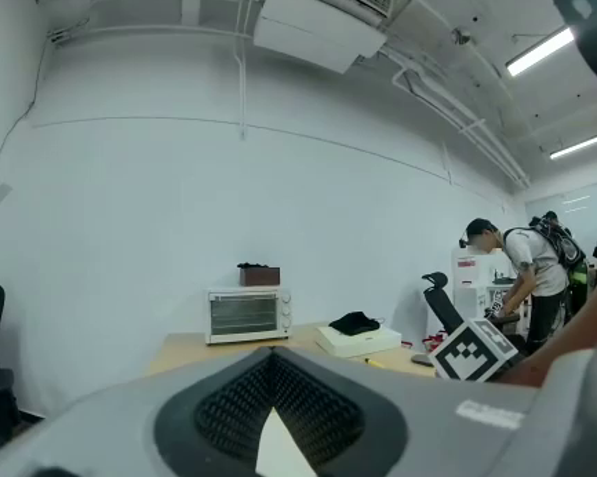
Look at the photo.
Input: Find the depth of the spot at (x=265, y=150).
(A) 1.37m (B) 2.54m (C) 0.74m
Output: A
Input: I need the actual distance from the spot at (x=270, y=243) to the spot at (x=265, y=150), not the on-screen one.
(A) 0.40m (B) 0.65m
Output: B
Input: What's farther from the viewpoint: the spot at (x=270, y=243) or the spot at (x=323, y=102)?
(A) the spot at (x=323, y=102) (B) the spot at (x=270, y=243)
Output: A
